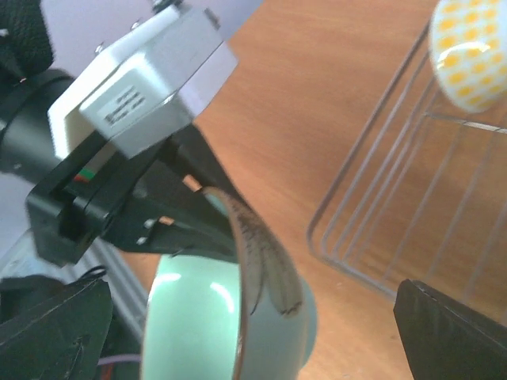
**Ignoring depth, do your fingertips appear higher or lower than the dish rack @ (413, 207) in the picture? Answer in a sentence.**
The fingertips are lower in the picture.

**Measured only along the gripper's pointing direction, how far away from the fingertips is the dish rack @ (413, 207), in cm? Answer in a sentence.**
I'd say 21.7 cm.

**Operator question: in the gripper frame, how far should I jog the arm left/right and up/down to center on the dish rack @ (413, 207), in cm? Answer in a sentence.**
The gripper should go 16.9 cm to the right and 9.0 cm down.

